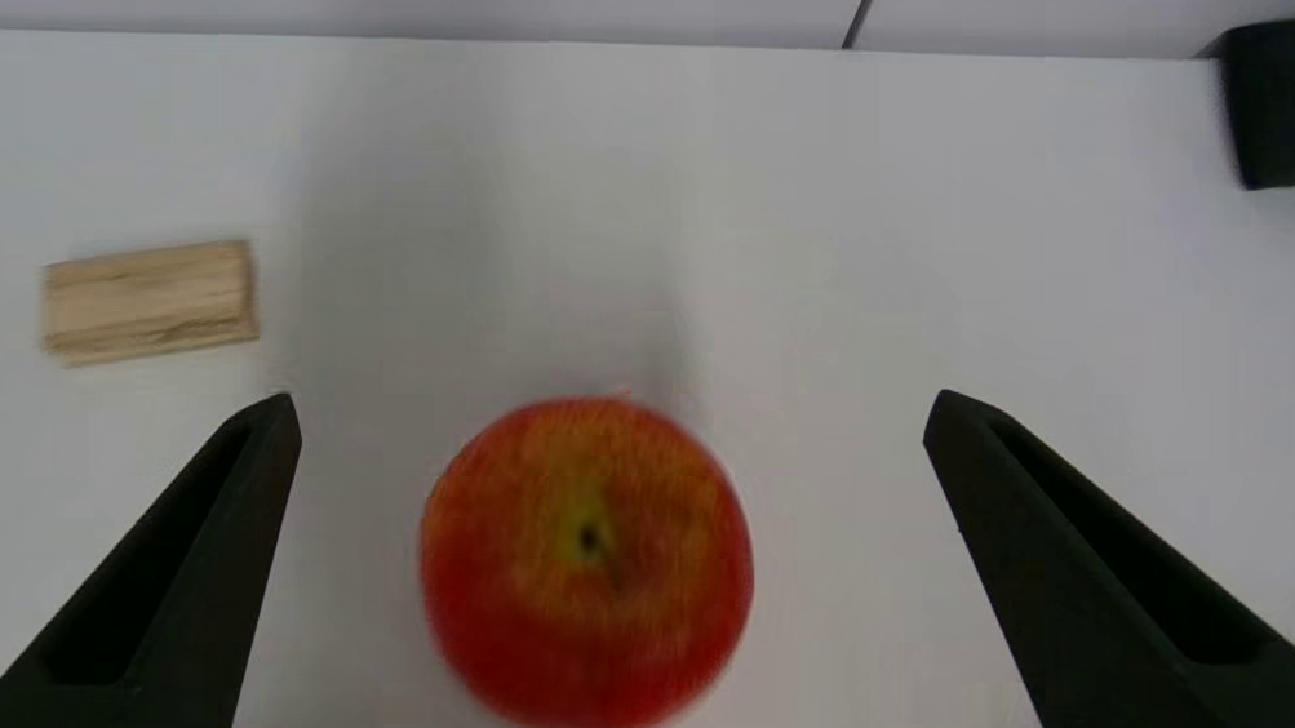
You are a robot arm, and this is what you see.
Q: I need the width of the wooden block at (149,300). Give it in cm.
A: Looks like 3.4 centimetres.
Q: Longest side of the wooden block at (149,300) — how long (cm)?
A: Around 6.4 centimetres long.
